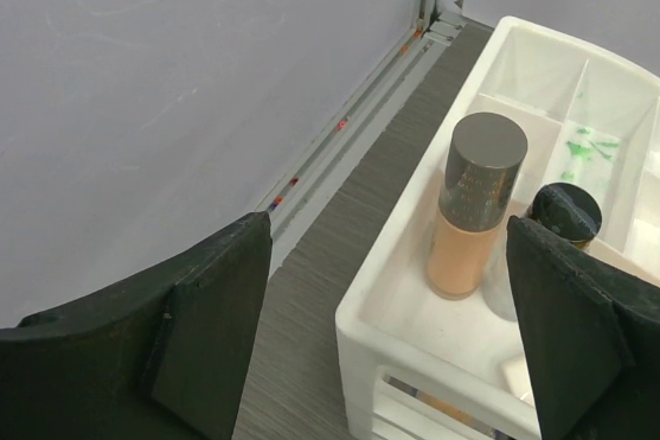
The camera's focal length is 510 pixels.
Query: The gripper tips — how far from the white organizer at [623, 139] (cm)? Format: JSON
Result: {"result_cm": 25.7}
Query: Does the end effector need a leftward or rightward shift to align with the beige bottle at [488, 150]? Format: JSON
Result: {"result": "right"}
Query: Tell me how much farther the gripper must advance to line up with the beige bottle at [488, 150]. Measure in cm. Format: JSON
Result: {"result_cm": 5.0}
